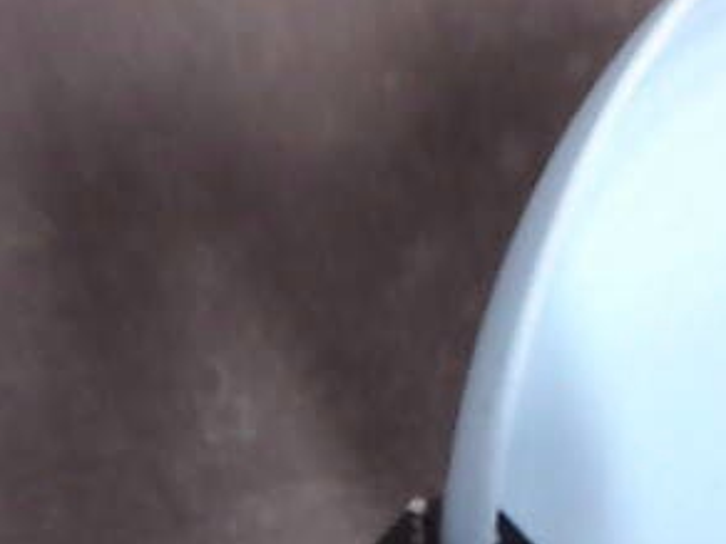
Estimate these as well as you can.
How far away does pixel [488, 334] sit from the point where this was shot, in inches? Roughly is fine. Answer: around 5 in
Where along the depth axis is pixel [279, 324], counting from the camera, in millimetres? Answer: around 307 mm
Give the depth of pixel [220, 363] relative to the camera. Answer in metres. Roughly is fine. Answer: around 0.30 m
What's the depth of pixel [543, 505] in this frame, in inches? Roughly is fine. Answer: around 6 in
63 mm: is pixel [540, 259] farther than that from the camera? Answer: yes
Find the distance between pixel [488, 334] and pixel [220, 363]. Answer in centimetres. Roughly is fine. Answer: around 19 cm
